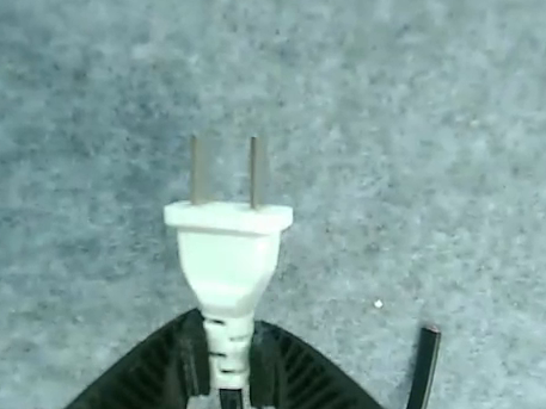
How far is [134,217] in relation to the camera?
13.8cm

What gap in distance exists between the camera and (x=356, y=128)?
0.439 ft

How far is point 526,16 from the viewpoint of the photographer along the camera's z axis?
0.128 metres

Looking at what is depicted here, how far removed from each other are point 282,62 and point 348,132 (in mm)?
23

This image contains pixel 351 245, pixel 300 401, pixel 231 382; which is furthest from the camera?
pixel 351 245

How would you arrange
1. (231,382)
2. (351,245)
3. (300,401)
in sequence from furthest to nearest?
(351,245)
(231,382)
(300,401)

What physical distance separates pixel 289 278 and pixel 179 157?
43 mm

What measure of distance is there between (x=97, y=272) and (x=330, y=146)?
6.9 centimetres

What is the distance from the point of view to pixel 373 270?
0.143 m

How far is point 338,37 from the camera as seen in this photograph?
12.9 cm

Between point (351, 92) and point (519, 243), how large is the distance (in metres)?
0.060

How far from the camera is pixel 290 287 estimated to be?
5.65 inches

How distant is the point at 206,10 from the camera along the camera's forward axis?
12.7 cm

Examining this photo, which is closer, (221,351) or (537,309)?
(221,351)

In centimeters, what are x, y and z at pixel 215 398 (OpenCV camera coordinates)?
(-1.6, 5.5, 15.1)

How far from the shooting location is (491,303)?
0.146 m

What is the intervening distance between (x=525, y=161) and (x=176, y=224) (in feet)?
0.291

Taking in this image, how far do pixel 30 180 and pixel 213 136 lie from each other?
0.047 metres

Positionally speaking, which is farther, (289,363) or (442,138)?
(442,138)

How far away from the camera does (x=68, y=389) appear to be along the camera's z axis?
0.148 metres

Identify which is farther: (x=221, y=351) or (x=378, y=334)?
(x=378, y=334)

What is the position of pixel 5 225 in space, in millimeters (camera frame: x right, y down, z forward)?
(-68, 6, 137)

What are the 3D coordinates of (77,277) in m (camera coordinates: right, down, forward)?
(-0.052, 0.019, 0.141)
